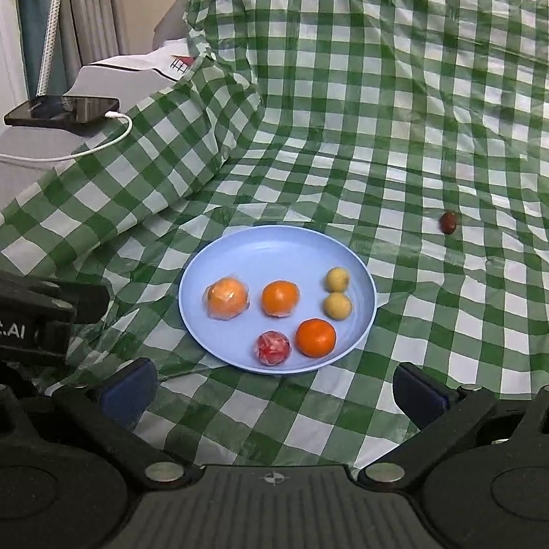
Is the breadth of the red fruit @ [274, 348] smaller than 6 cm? yes
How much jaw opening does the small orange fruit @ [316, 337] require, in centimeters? 3.7 cm
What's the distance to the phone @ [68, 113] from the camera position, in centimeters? 37.9 cm
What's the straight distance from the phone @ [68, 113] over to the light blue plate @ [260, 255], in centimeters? 30.1 cm
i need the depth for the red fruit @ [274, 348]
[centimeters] 32.4 cm
